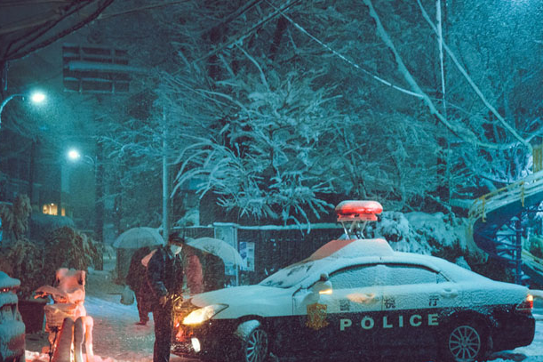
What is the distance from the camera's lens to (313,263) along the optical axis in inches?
366

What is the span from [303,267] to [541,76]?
1866cm

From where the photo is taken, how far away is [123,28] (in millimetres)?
24057

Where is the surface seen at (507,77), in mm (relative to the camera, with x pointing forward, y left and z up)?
(23331, -9286, 4069)

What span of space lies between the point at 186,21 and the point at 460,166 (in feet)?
44.7

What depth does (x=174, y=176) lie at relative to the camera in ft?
77.2

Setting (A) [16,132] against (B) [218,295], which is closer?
(B) [218,295]

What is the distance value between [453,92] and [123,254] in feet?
45.2

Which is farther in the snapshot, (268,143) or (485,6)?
(485,6)

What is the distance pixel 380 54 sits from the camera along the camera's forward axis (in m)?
19.8

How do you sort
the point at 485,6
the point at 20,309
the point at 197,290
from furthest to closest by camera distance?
the point at 485,6 > the point at 197,290 > the point at 20,309

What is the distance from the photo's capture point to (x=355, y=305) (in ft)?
28.0

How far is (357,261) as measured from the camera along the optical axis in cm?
891

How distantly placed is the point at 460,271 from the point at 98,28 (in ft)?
64.7

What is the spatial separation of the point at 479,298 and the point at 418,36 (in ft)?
44.8

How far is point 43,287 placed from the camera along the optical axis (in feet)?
26.7

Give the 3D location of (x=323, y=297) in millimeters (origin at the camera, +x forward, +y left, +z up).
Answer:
(8462, -746, -1655)

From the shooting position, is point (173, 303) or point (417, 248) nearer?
point (173, 303)

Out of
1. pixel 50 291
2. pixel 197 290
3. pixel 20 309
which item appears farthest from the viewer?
pixel 197 290

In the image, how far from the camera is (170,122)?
19.0m

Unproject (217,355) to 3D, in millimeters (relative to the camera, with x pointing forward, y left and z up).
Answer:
(8078, 727, -2346)

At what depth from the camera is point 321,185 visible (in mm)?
18026

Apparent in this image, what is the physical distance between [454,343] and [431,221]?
10277 mm
